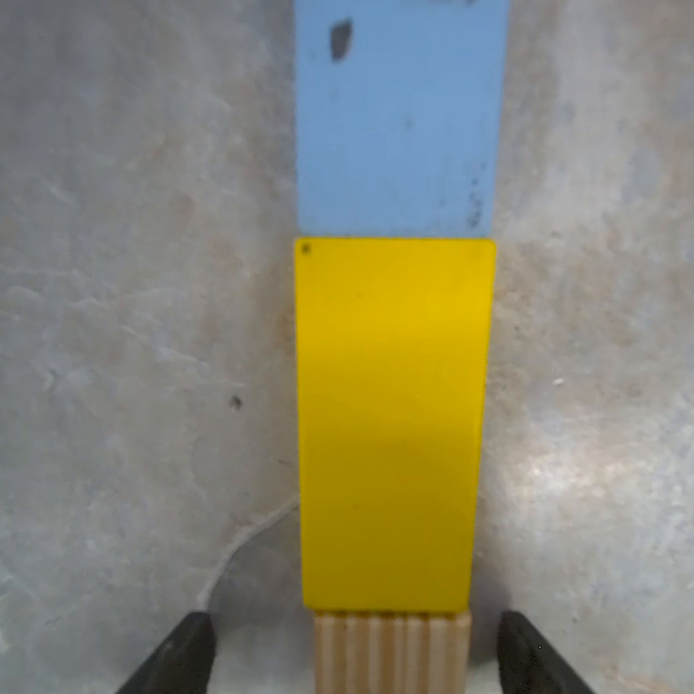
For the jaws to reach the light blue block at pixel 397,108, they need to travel 0.2 inches to the right, 3.7 inches up and 0.3 inches forward.
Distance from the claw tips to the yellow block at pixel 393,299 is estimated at 2.7 inches.
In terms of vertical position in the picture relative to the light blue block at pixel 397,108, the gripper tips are further down.
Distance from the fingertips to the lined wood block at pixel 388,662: 0.6 inches.
